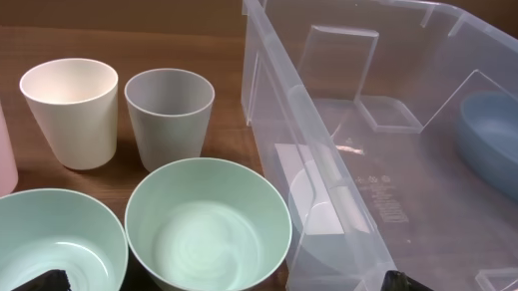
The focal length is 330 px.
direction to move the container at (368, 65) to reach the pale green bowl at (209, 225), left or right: left
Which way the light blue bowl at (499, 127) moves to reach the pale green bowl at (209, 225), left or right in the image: left.
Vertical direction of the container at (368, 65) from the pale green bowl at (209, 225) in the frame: up
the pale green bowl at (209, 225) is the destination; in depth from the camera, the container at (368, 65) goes closer
